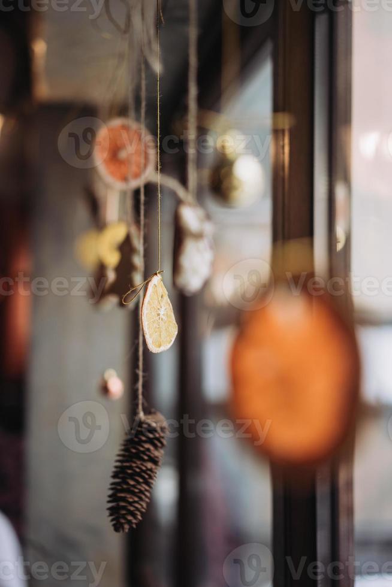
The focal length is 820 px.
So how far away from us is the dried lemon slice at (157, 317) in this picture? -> 0.54 m.
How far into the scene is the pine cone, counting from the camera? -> 0.58 m.
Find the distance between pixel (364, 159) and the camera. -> 0.67 m.
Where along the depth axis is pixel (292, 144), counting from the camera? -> 0.72 m.
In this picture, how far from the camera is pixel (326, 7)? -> 0.69 m.
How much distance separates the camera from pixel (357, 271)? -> 0.68 m.
